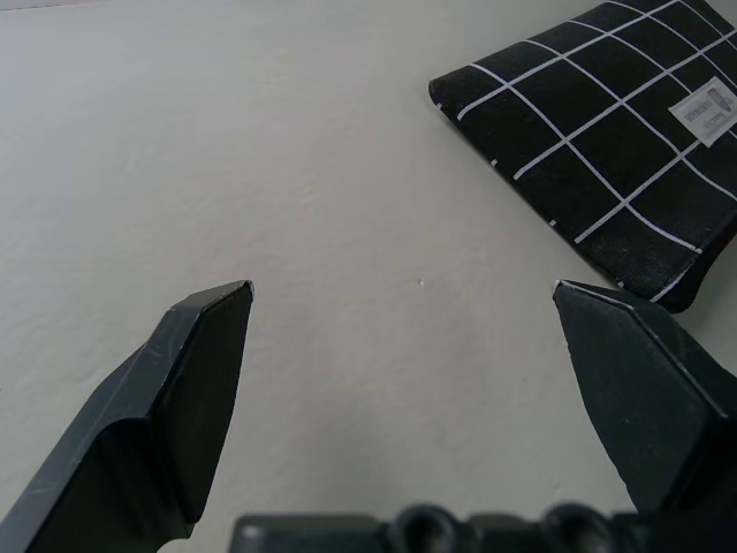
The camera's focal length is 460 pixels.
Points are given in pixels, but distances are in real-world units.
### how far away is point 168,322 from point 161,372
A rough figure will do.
1 cm

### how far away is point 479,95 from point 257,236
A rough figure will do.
13 cm

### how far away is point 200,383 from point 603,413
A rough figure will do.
7 cm

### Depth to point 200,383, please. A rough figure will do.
7 cm

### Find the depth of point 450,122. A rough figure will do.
21 cm

